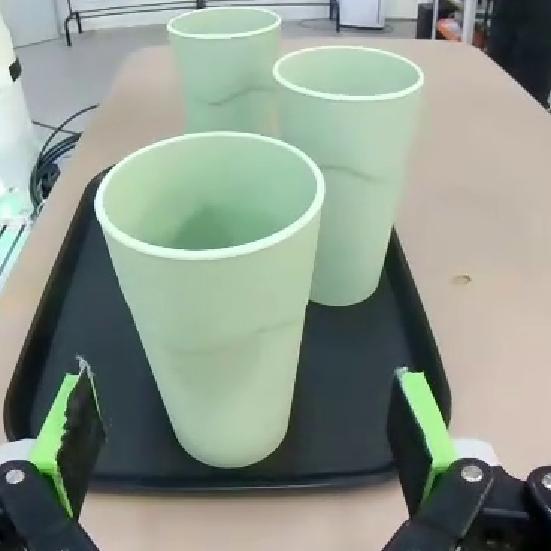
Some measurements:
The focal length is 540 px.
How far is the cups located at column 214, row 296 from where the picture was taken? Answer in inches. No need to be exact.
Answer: 7 in
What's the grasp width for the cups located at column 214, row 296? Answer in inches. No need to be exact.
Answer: 3 in
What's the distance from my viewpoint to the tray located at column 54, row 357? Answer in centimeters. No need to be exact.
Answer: 34 cm
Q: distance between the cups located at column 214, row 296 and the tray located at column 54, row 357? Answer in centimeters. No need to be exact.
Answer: 20 cm
